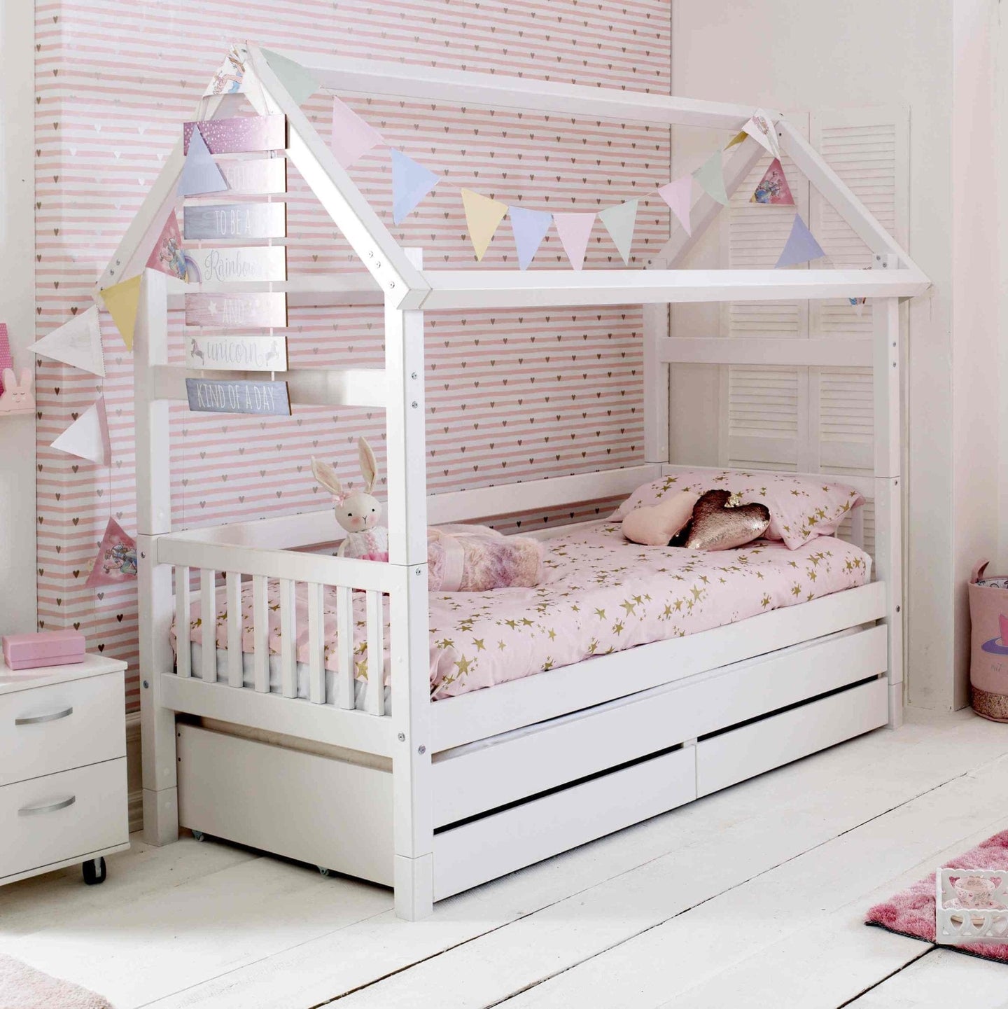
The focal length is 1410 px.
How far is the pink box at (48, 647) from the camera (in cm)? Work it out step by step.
Edge pixels: (3, 653), (85, 644)
Actual size ≈ 16.2 cm
Apparent size = √((85 − 3)² + (653 − 644)²) = 82 px
Depth = focal length × actual size / apparent size = 1410 × 16.2 / 82 = 278.6 cm
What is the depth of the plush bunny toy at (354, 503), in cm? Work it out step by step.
Edge pixels: (313, 459), (387, 561)
Actual size ≈ 27.3 cm
Apparent size = √((387 − 313)² + (561 − 459)²) = 126 px
Depth = focal length × actual size / apparent size = 1410 × 27.3 / 126 = 305.5 cm
